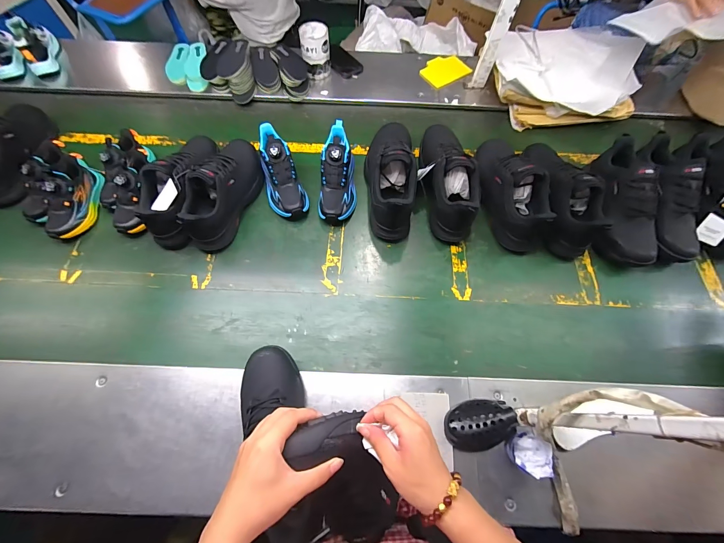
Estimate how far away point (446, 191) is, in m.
0.70
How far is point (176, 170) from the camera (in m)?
0.68
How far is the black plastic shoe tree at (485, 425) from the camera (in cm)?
55.1
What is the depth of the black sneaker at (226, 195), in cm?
74.6
